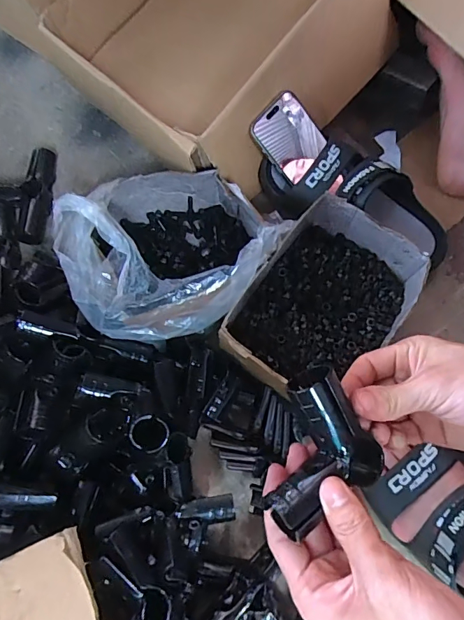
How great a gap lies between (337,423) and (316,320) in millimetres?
225

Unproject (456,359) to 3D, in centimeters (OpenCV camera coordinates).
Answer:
(14.8, 3.2, 28.3)

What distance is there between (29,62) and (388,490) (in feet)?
2.555

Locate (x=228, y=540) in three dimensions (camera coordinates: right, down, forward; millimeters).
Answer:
(-3, 239, 445)

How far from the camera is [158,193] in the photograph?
528 millimetres

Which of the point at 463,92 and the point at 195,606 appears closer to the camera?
the point at 195,606

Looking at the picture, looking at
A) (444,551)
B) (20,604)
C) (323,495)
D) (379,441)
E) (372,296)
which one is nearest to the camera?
(323,495)

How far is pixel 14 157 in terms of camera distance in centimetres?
61.2

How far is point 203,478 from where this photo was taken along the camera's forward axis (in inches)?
18.25

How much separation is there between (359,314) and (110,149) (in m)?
0.418

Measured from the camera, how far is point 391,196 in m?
0.540

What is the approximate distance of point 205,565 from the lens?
421 mm

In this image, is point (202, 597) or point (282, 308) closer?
point (202, 597)

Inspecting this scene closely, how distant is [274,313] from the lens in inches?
18.91

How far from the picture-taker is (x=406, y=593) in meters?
0.225

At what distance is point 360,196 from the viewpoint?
1.577ft

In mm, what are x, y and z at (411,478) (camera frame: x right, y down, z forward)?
(177, 166, 424)

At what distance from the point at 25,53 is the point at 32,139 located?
0.174 m

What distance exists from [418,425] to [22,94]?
0.700 meters

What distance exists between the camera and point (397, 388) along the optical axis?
0.289 meters

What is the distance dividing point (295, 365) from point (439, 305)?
22.6 centimetres

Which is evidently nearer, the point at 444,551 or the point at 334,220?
the point at 444,551

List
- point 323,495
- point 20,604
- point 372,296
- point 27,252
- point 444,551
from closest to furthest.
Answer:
point 323,495 → point 20,604 → point 444,551 → point 372,296 → point 27,252
